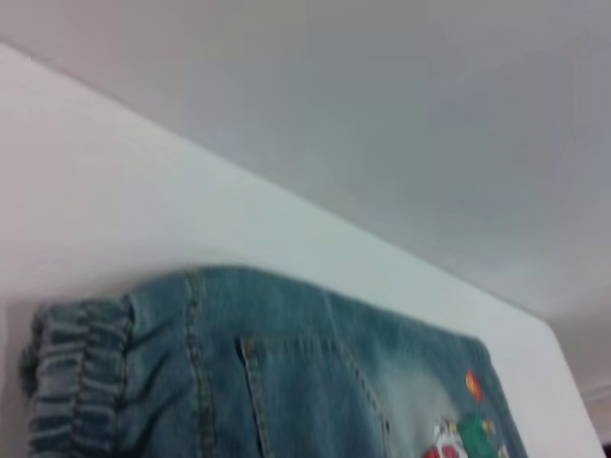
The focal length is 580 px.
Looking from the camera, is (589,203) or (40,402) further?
(589,203)

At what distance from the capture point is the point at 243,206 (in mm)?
427

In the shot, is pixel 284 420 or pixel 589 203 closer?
pixel 284 420

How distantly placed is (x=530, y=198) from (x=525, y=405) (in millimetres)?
310

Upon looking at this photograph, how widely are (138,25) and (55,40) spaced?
48mm

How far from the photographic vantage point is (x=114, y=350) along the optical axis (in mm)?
285

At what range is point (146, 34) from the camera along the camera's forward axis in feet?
1.07

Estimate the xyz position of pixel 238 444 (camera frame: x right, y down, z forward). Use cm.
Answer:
(-3.4, 12.0, 32.9)

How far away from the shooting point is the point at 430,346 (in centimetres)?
57.9

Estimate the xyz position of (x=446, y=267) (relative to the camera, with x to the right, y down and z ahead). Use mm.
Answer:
(163, 40, 640)

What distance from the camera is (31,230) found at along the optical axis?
288 mm

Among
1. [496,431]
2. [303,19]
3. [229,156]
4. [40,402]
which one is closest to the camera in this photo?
[40,402]

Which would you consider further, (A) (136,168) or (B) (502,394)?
(B) (502,394)

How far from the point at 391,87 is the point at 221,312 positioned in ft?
0.59

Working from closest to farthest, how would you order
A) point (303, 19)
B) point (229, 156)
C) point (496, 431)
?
point (303, 19) → point (229, 156) → point (496, 431)

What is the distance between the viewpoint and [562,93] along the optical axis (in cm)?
39.0

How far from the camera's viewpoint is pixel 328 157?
0.44 metres

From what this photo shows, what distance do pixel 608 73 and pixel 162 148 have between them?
0.958 ft

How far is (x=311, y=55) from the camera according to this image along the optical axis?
0.35 meters

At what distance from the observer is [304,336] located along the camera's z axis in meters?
0.42

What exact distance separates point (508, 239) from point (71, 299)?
0.42m

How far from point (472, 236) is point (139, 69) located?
352 mm

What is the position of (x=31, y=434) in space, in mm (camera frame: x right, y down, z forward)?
(-109, 84, 242)
